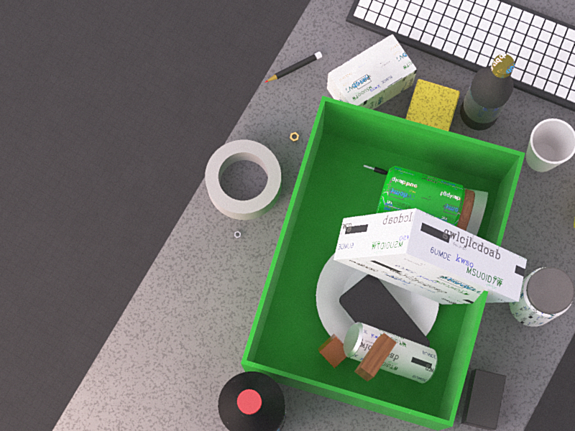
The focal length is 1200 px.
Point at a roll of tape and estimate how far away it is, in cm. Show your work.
Pixel: (235, 155)
Edge pixels: (243, 140), (243, 219)
Span in pixels = 219 - 140 = 79 px
True span ~ 12.1 cm
Depth = focal length * true span / span in pixels = 1200 * 12.1 / 79 = 183.8 cm
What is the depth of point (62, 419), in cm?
180.1
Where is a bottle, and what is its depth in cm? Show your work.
Pixel: (251, 403)
Edge pixels: (218, 401), (284, 401)
Span in pixels = 284 - 218 = 66 px
True span ~ 8.6 cm
Depth = focal length * true span / span in pixels = 1200 * 8.6 / 66 = 156.4 cm
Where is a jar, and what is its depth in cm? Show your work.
Pixel: (543, 297)
Edge pixels: (528, 275), (555, 317)
Span in pixels = sqrt((555 - 528)**2 + (317 - 275)**2) = 50 px
True span ~ 7.1 cm
Depth = focal length * true span / span in pixels = 1200 * 7.1 / 50 = 170.4 cm
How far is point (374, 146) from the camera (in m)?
1.875
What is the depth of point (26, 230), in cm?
256.9
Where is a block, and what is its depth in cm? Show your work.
Pixel: (375, 357)
Edge pixels: (362, 377), (389, 337)
Span in pixels = sqrt((389 - 362)**2 + (377 - 337)**2) = 48 px
True span ~ 6.8 cm
Depth = focal length * true span / span in pixels = 1200 * 6.8 / 48 = 170.0 cm
